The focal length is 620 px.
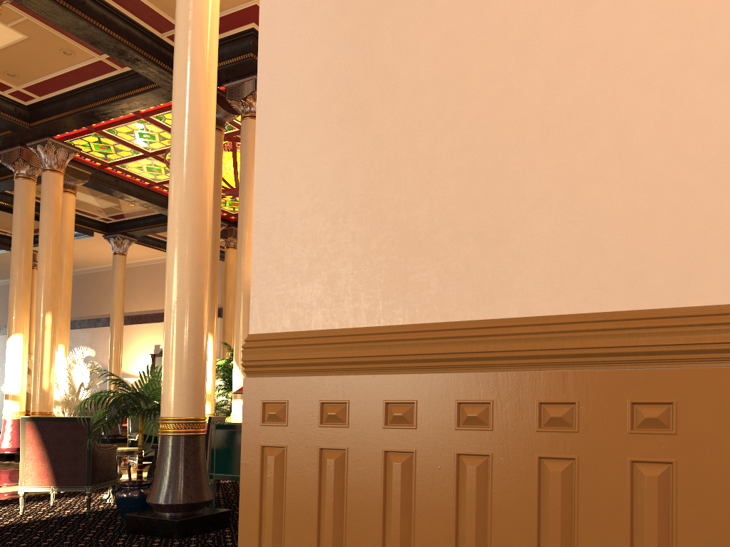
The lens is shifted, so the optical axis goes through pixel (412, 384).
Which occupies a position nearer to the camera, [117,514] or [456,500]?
[456,500]

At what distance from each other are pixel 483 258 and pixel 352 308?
0.61m

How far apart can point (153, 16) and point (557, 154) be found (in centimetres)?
826

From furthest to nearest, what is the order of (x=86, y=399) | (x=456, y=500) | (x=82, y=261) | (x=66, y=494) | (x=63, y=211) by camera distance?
(x=82, y=261), (x=63, y=211), (x=66, y=494), (x=86, y=399), (x=456, y=500)

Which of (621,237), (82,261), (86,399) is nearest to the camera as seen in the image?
(621,237)

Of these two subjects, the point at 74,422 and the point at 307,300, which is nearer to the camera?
the point at 307,300

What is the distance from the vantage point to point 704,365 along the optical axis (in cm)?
202

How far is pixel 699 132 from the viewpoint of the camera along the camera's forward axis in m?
2.06

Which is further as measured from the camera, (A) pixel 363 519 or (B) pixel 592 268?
(A) pixel 363 519

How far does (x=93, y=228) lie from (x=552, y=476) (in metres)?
18.3

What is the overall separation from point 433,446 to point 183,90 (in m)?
4.23

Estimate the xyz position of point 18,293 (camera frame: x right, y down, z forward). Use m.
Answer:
(-7.48, -1.70, 11.68)

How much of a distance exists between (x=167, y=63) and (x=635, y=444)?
9.51 metres

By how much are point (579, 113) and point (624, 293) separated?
69cm

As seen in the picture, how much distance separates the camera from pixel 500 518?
2.29 m

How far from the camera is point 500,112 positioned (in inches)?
93.7

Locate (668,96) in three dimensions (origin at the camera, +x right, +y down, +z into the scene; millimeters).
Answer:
(853, -980, 2111)

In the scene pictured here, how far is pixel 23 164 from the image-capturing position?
38.4 feet

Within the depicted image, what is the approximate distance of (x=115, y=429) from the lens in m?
17.4

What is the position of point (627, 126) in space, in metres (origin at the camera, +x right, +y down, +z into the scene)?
(0.74, -0.90, 2.17)

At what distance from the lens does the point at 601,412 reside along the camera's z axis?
2.15 m

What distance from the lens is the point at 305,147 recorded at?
2.79 m

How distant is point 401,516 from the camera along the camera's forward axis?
246 cm
